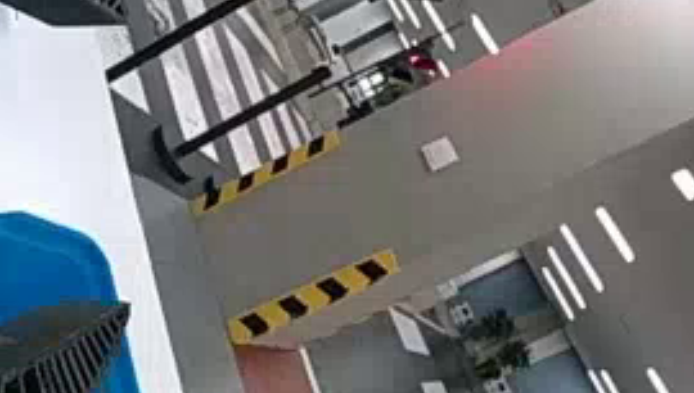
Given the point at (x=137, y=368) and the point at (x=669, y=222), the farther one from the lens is the point at (x=669, y=222).
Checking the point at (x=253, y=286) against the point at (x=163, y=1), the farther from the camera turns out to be the point at (x=163, y=1).
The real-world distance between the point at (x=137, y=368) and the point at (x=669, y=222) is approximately 16.3 ft.
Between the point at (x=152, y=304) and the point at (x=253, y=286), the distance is 6.5 ft.
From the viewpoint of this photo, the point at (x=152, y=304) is 1.8 ft away.
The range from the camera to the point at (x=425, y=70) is 27.3 ft.
